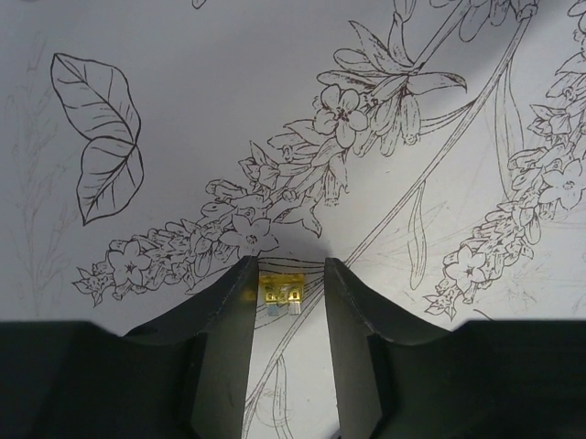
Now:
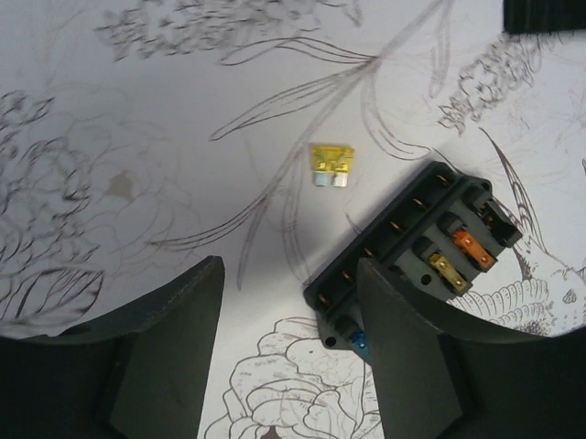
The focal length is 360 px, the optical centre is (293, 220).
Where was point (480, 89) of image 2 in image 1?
[469, 272]
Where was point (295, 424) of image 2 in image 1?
out of view
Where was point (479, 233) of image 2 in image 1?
out of view
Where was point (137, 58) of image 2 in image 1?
[112, 301]
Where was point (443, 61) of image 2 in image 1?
[421, 253]
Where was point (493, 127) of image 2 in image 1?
[489, 306]
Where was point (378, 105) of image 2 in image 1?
hidden
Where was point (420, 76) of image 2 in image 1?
[397, 271]
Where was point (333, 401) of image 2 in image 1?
out of view
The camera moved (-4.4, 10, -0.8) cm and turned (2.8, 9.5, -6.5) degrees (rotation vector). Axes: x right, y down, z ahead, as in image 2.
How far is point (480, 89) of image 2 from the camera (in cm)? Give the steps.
Match in image 1: (469, 272)
Lens distortion: small
With the camera's turn undone = (469, 272) rotated by (-2.8, -9.5, 6.5) degrees = (394, 302)
Shift in y = 302 − 89 = 213 px
Pixels from centre = 302 − 220 = 82 px
Depth = (focal length × move down − pixels from centre × move ahead) ÷ shift = (360 × 10 − 82 × (-0.8)) ÷ 213 = (3600 − (-65.6)) ÷ 213 = 3665.6 ÷ 213 = 17.2 cm
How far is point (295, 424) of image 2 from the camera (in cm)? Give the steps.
Match in image 1: out of view, so can't triangulate
Estimated depth ≈ 19.5 cm
